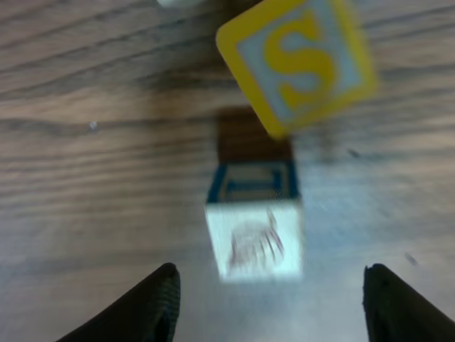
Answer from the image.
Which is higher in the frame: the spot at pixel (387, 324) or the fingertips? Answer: the fingertips
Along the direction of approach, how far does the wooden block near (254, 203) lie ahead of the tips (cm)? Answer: 0.9 centimetres
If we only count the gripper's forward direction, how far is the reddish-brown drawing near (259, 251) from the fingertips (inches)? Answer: 0.3 inches
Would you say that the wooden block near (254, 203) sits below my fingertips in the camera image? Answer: no
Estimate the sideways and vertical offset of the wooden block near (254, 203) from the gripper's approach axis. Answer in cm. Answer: left 0.4 centimetres, then up 2.3 centimetres
